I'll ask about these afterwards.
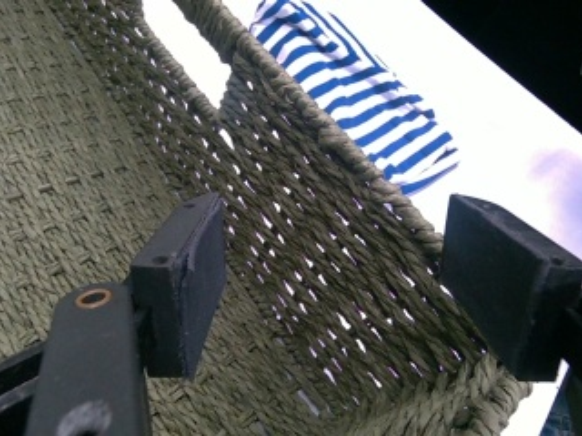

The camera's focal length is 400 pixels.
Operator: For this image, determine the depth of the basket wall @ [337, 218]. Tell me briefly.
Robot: Approximately 14.7 cm.
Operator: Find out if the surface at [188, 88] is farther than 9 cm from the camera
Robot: yep
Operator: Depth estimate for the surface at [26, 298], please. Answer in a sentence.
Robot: I'd estimate 17.8 cm.
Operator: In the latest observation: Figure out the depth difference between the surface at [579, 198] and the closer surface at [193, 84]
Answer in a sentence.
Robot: The surface at [579, 198] is 23.3 cm farther back.
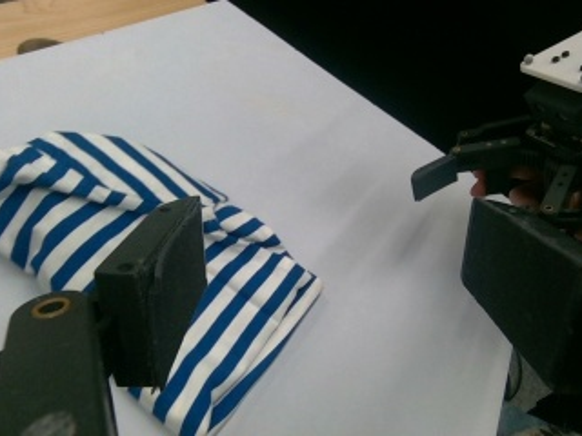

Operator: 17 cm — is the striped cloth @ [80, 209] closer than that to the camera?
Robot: nope
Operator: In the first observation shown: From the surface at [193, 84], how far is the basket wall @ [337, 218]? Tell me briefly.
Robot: About 10.4 cm, straight-line.
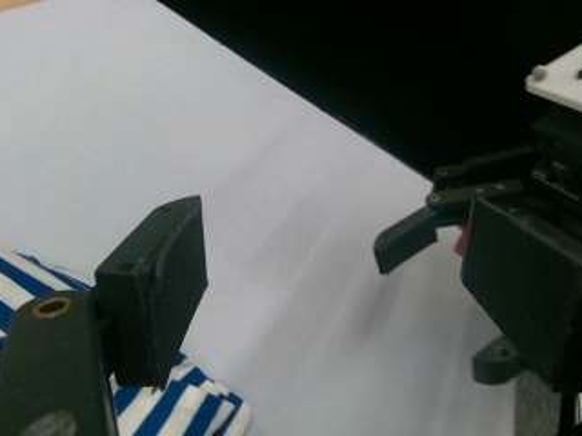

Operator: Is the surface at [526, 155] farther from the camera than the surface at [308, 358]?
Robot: nope
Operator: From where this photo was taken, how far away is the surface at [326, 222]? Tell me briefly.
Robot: Roughly 31.5 cm.
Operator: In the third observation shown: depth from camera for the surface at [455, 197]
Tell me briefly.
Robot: Around 21.5 cm.
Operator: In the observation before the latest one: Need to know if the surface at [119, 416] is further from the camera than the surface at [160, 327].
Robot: yep
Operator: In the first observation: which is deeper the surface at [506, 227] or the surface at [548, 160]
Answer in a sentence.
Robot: The surface at [548, 160] sits farther back.
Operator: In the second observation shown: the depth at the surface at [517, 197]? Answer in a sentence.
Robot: It's about 31.4 cm away.
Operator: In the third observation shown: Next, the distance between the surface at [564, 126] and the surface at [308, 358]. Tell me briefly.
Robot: Roughly 18.4 cm.
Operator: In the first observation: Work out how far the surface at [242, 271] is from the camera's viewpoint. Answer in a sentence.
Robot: The camera is 22.1 cm from the surface at [242, 271].
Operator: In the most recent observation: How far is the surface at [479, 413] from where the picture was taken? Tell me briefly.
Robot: 26.6 cm, roughly.
